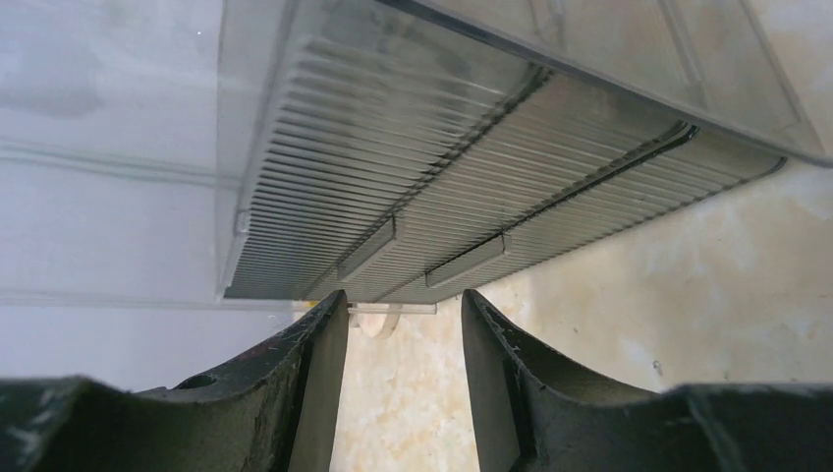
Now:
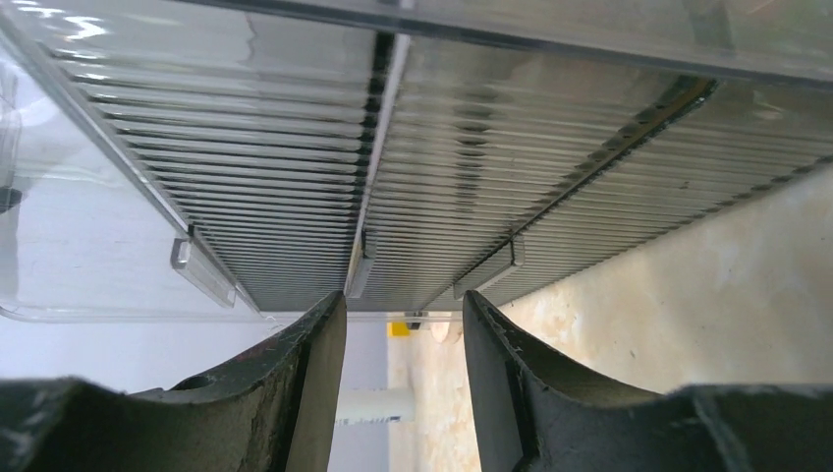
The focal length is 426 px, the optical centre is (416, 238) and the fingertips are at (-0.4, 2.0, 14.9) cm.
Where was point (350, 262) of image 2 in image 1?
[359, 248]
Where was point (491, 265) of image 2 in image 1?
[472, 257]
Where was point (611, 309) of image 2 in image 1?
[556, 296]
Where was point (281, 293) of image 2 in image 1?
[258, 279]
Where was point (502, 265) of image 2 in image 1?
[487, 256]
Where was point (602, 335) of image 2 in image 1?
[549, 318]
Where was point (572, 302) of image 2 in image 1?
[520, 292]
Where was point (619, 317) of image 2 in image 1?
[564, 302]
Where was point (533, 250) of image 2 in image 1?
[514, 243]
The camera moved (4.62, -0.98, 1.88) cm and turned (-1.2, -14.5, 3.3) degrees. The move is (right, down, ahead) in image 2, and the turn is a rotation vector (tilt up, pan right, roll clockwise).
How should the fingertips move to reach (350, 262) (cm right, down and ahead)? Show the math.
Match in image 1: (359, 248)
Lens distortion: small
Corrected for the turn = (359, 248) rotated by (1.2, 14.5, -3.3) degrees = (468, 239)
Parallax in x = 468 − 350 = 118 px
Pixels from centre = 468 − 416 = 52 px
Depth = (focal length × move right − pixels from centre × move ahead) ÷ parallax = (426 × 4.62 − 52 × 1.88) ÷ 118 = (1968.12 − 97.76) ÷ 118 = 1870.36 ÷ 118 = 15.9 cm
Right of the camera = (x − centre x) × depth ÷ focal length = (350 − 416) × 15.9 ÷ 426 = -2.5 cm
Down from the camera = (y − centre y) × depth ÷ focal length = (262 − 238) × 15.9 ÷ 426 = 0.9 cm
From the fingertips = (right, down, depth) − fingertips = (-2.5, 0.9, 15.9) − (-0.4, 2.0, 14.9) = (-2.1, -1.1, 1.0) cm
If I closed now, would that point be between the fingertips? maybe
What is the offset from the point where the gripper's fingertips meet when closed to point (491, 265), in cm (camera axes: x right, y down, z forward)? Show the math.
Match in image 1: (472, 257)
Lens distortion: small
Corrected for the turn = (472, 257) rotated by (1.2, 14.5, -3.3) degrees = (589, 242)
Parallax in x = 589 − 491 = 98 px
Pixels from centre = 589 − 416 = 173 px
Depth = (focal length × move right − pixels from centre × move ahead) ÷ parallax = (426 × 4.62 − 173 × 1.88) ÷ 98 = (1968.12 − 325.24) ÷ 98 = 1642.88 ÷ 98 = 16.8 cm
Right of the camera = (x − centre x) × depth ÷ focal length = (491 − 416) × 16.8 ÷ 426 = 3.0 cm
Down from the camera = (y − centre y) × depth ÷ focal length = (265 − 238) × 16.8 ÷ 426 = 1.1 cm
From the fingertips = (right, down, depth) − fingertips = (3.0, 1.1, 16.8) − (-0.4, 2.0, 14.9) = (3.4, -0.9, 1.9) cm
If I closed now, would that point be between the fingertips? no
